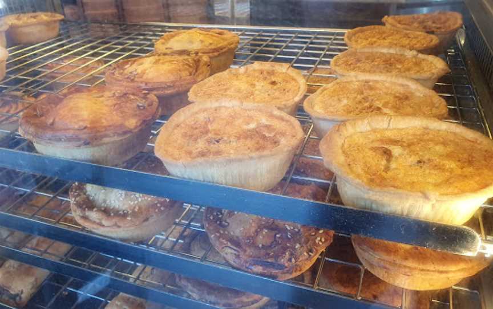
For the browned pastry crust at (x=229, y=144) versus the flaky pastry lid at (x=408, y=83), the deeper object is the flaky pastry lid.
A string stretched from the browned pastry crust at (x=229, y=144) to the flaky pastry lid at (x=408, y=83) would measure 18 centimeters.
From one end to the other, the flaky pastry lid at (x=408, y=83) is roughly 12 centimeters.
The image puts the golden baked pie at (x=371, y=100) at a depth of 49 centimeters.
The longest measurement of the browned pastry crust at (x=229, y=144) is around 11 centimeters.
